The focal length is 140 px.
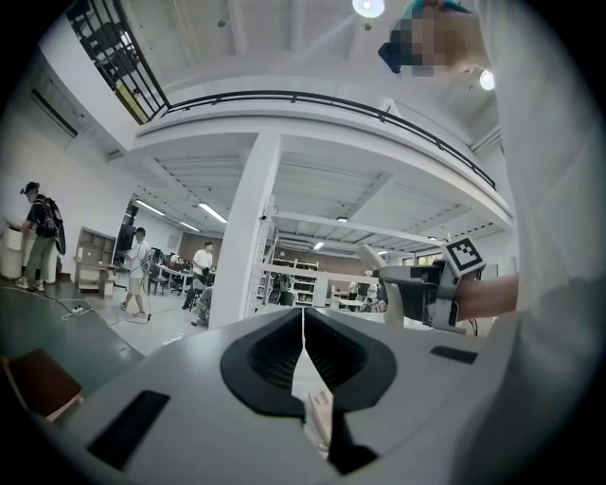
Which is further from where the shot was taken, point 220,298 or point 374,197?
point 374,197

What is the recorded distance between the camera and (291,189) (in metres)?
2.601

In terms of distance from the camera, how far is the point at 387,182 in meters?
1.704

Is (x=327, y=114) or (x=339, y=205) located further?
(x=339, y=205)

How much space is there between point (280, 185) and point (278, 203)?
0.724 metres

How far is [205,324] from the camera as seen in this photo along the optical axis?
2.323 metres

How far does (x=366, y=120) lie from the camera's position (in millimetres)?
1196

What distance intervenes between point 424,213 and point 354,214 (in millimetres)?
1676

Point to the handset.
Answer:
(376, 265)

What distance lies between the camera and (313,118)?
1224 mm

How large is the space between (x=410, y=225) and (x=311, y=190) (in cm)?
291.1

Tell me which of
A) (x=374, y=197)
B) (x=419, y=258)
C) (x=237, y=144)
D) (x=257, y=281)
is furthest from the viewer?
(x=419, y=258)

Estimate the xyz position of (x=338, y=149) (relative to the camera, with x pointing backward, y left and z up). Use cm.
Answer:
(-128.4, -38.2, 91.1)

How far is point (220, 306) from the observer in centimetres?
83.9

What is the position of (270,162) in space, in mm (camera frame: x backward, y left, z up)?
(-1103, 254, 644)

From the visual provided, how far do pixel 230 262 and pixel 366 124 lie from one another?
181.4cm

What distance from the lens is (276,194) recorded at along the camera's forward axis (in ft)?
9.288

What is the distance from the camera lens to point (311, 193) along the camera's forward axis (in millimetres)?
2644
